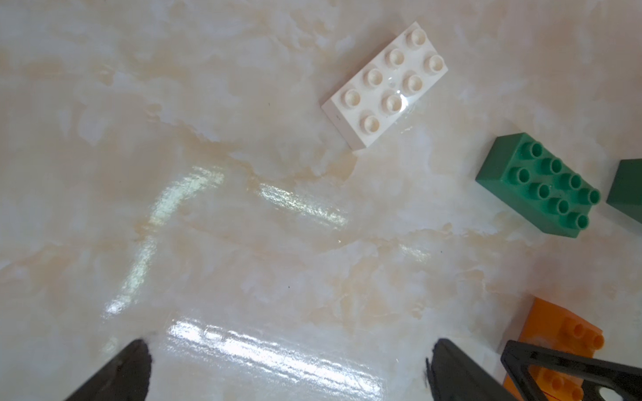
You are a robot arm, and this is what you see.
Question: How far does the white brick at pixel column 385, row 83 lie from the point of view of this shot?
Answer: About 15.9 centimeters from the camera.

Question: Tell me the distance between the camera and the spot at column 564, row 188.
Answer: 19.1 centimeters, roughly.

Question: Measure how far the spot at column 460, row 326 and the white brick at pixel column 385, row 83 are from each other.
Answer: About 14.9 centimeters, straight-line.

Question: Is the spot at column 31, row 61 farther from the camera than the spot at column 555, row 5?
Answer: No

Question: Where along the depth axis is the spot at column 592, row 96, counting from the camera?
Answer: Its depth is about 21.9 centimeters.

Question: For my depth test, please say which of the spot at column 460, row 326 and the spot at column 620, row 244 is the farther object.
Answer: The spot at column 620, row 244 is deeper.

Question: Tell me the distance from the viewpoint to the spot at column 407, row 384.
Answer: 19.4 centimeters from the camera.

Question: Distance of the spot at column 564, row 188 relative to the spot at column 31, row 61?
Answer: 29.8 centimeters

